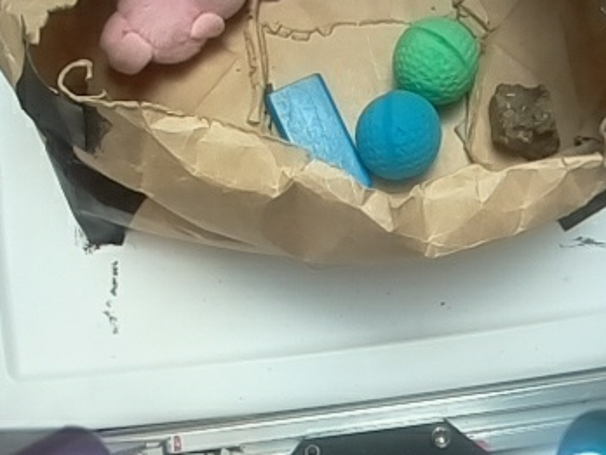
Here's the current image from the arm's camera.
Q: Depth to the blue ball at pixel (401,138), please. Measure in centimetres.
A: 27.0 centimetres
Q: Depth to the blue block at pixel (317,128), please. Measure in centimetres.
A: 28.6 centimetres
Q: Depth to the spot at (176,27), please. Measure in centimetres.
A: 28.0 centimetres
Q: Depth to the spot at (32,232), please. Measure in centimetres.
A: 30.5 centimetres
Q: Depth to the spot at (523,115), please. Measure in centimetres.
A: 28.2 centimetres
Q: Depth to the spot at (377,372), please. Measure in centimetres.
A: 29.3 centimetres
